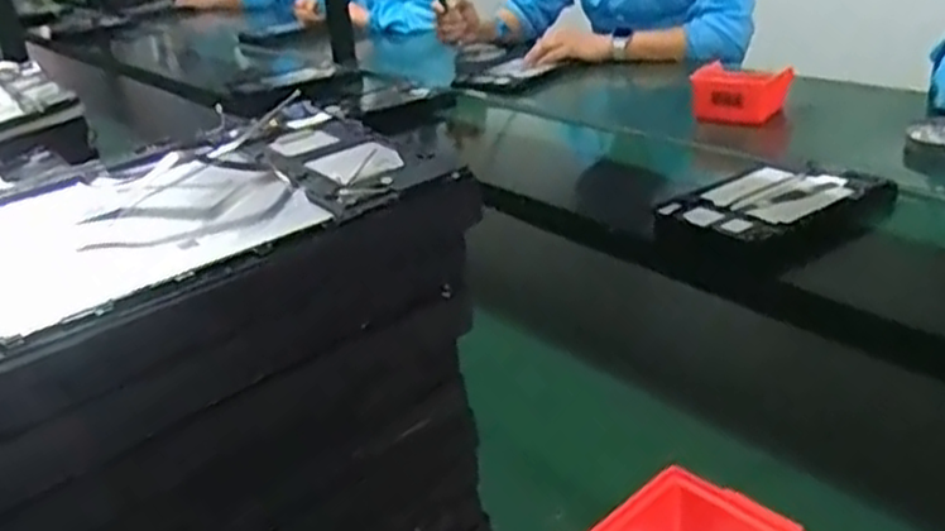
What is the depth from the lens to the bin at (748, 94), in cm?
132.1
